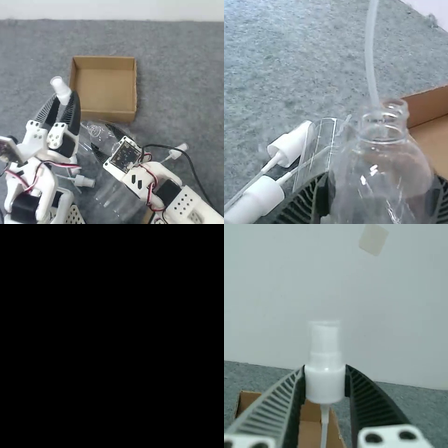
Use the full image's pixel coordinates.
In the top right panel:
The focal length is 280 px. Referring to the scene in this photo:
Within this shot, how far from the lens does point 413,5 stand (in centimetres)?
57.7

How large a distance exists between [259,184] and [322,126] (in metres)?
0.09

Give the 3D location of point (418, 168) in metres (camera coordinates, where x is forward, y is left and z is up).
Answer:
(0.112, -0.034, -0.024)

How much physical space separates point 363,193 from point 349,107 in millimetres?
195

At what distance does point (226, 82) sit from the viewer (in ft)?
0.96

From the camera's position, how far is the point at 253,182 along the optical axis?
0.21 meters

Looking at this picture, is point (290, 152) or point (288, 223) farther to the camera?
point (290, 152)

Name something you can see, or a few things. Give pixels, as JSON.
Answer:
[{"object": "clear bottle", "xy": [381, 181]}]

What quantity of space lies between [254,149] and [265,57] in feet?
0.47

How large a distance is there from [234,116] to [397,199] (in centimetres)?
19.2

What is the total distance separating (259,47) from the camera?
1.170 ft

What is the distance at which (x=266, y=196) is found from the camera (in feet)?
0.65

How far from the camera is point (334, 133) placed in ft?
0.88

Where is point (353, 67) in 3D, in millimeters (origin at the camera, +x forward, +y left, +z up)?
(360, -23, 57)

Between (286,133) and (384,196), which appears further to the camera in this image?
(286,133)

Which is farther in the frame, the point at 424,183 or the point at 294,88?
the point at 294,88

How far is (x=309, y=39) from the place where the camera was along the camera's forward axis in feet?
1.31

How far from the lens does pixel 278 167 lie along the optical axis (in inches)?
8.91
